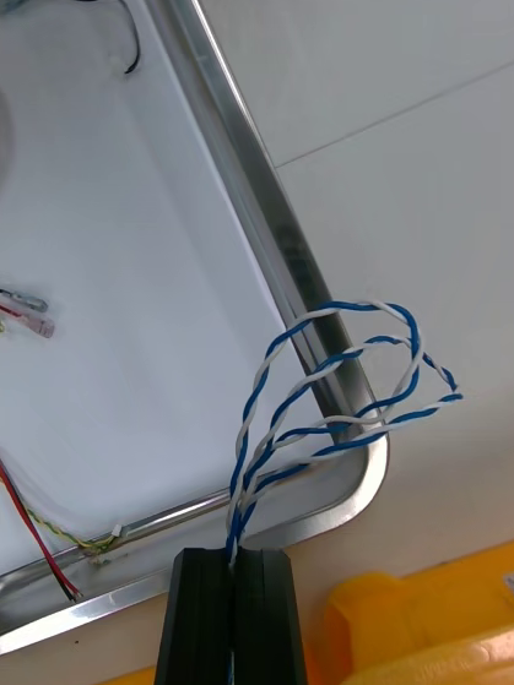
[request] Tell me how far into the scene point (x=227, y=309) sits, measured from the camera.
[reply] 9.3 inches
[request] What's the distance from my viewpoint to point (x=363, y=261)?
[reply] 9.2 inches
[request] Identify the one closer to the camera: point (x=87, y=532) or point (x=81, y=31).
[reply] point (x=81, y=31)
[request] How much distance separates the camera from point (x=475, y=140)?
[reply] 8.8 inches
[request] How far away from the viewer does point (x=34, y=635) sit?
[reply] 9.2 inches
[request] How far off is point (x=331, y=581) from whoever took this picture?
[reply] 10.3 inches
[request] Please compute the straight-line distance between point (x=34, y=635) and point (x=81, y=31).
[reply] 11.4 inches
